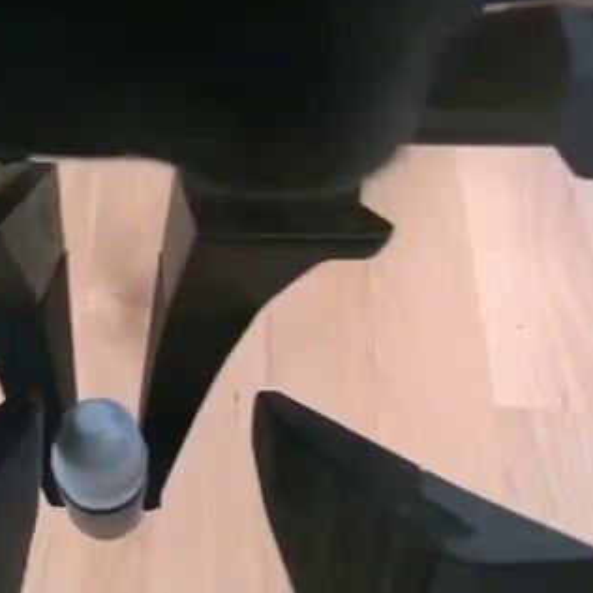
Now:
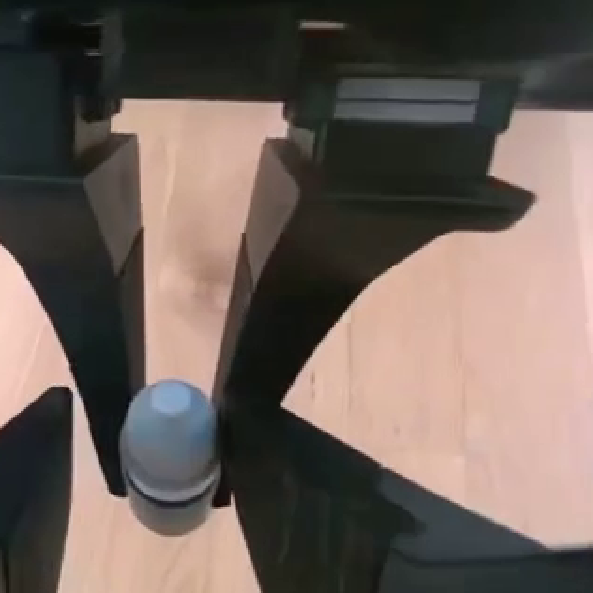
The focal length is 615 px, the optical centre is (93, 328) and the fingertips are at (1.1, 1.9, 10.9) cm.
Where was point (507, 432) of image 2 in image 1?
[419, 438]
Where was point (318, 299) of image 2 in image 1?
[220, 321]
